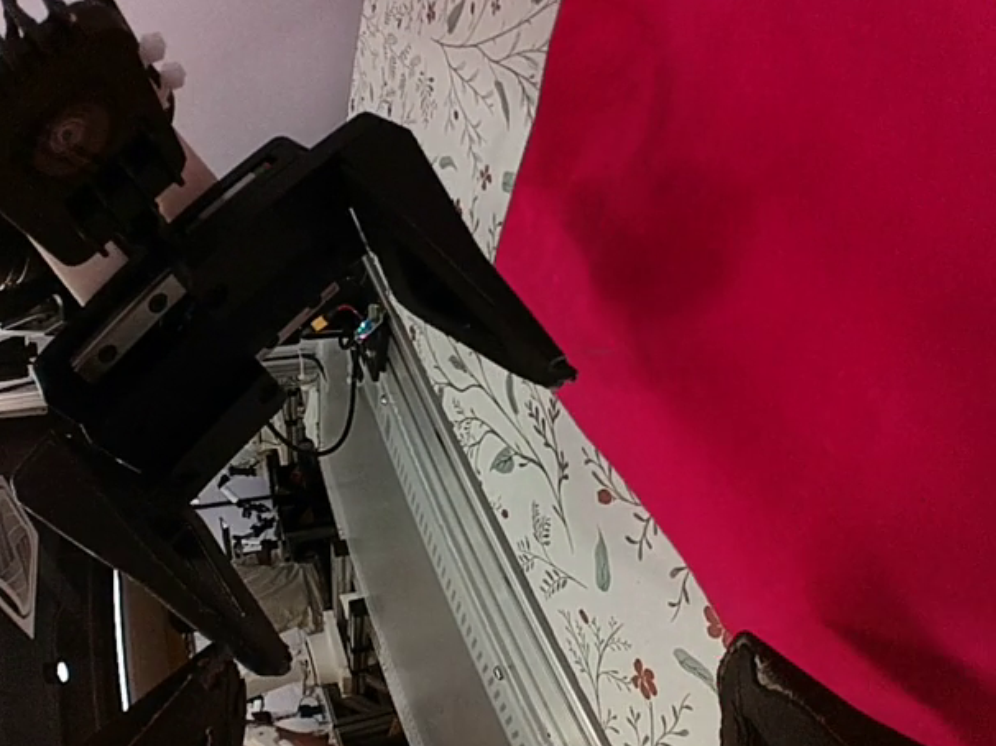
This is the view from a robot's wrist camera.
left or right from the fingertips to the red cloth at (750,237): Right.
remaining stroke from the fingertips to the red cloth: 8 centimeters.
EE vertical move in image to aim at the red cloth: Up.
